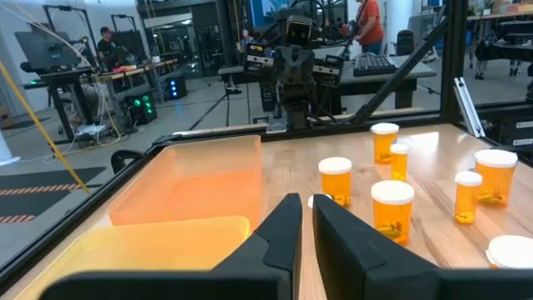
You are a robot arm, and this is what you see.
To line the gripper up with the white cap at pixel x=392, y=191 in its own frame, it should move 4.4 inches right and 3.8 inches down.
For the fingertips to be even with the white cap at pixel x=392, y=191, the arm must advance 8.1 inches.
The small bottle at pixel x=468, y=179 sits 13.9 inches from the camera.
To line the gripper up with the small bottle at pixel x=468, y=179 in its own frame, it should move 8.2 inches right and 3.6 inches down.
